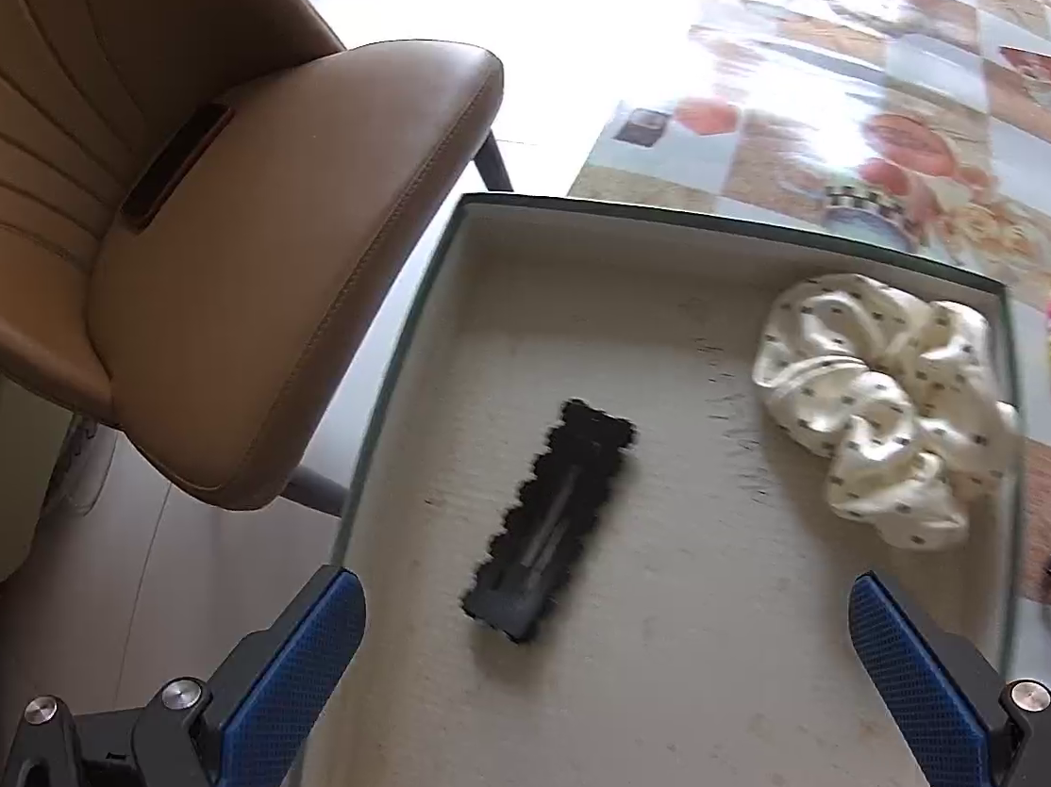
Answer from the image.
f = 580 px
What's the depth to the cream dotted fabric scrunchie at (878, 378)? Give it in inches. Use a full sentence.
Measured from the camera, the cream dotted fabric scrunchie at (878, 378) is 6.7 inches away.
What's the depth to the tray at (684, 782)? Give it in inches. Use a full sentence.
Measured from the camera, the tray at (684, 782) is 6.3 inches away.
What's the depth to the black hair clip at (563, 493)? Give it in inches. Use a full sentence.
Measured from the camera, the black hair clip at (563, 493) is 7.4 inches away.
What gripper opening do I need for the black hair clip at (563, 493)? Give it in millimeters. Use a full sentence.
The black hair clip at (563, 493) is approximately 25 millimeters in width.
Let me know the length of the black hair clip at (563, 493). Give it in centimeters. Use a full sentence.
In the real world, the longest dimension of the black hair clip at (563, 493) is about 7.9 centimeters.
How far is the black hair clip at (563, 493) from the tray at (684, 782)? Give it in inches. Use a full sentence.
The Euclidean distance from the black hair clip at (563, 493) to the tray at (684, 782) measures 4.2 inches.
